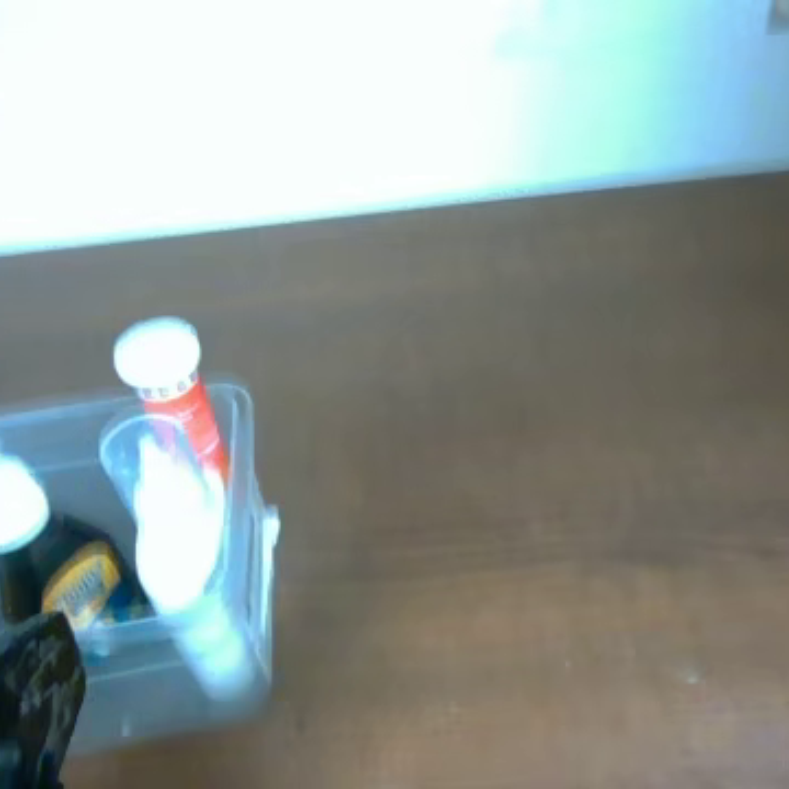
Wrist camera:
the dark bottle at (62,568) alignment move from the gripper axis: left 0.155 meters, down 0.126 meters
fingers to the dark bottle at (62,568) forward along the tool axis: 0.174 meters
